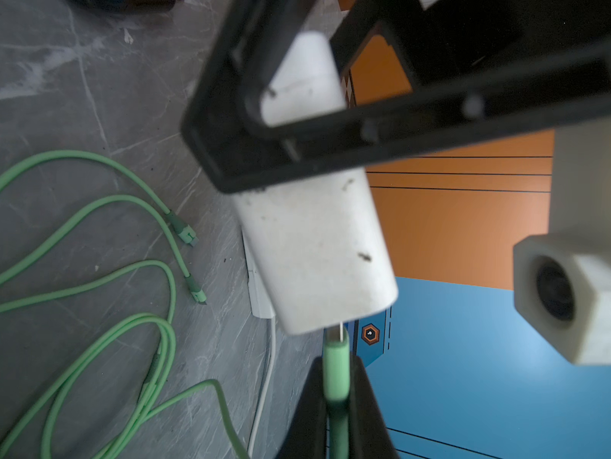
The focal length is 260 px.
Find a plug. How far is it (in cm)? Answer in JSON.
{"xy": [183, 231], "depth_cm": 21.4}
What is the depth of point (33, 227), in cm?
12.8
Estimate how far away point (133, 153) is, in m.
0.172
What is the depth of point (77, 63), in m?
0.140
